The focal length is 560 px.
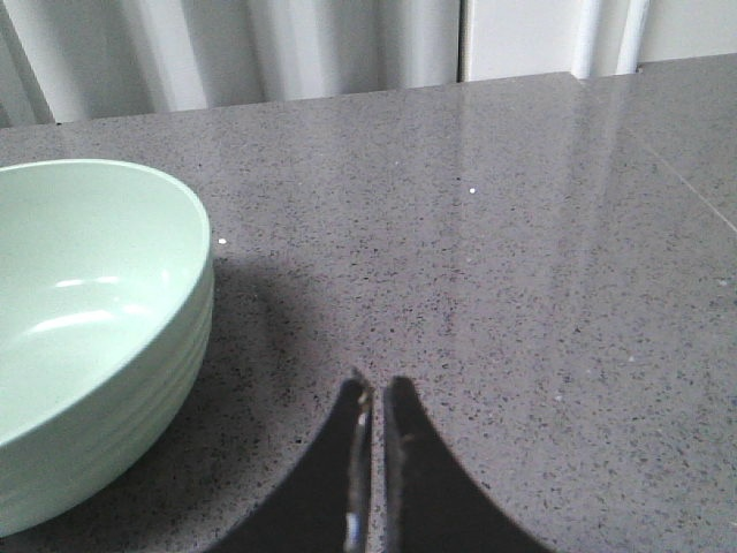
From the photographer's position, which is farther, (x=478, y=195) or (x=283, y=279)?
(x=478, y=195)

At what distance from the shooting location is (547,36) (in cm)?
58.8

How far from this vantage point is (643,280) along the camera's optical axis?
343 millimetres

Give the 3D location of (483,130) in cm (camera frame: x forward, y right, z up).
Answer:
(51.8, 10.1, 12.3)

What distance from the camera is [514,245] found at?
14.91 inches

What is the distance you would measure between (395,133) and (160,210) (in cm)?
28.3

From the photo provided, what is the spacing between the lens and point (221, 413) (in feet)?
0.93

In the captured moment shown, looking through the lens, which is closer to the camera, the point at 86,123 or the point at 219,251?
the point at 219,251

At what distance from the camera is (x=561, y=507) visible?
0.24 meters

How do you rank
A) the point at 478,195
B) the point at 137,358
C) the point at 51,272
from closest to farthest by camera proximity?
1. the point at 137,358
2. the point at 51,272
3. the point at 478,195

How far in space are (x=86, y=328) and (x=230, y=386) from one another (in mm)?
94

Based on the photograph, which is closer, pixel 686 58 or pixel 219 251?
pixel 219 251

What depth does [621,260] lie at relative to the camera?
0.36 metres

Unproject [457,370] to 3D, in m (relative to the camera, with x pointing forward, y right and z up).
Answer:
(0.297, 0.045, -0.056)

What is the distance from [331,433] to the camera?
0.09m

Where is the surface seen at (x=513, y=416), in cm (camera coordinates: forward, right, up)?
(27.3, 6.7, -7.3)

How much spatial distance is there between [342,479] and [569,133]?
48.4 cm

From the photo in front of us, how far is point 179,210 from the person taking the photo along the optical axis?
0.28m

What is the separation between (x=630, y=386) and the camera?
11.12 inches

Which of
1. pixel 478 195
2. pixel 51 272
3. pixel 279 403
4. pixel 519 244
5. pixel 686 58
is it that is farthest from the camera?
pixel 686 58

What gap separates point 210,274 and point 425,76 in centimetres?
44.2

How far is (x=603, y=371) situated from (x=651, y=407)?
0.03m

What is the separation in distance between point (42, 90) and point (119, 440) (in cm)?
50.9
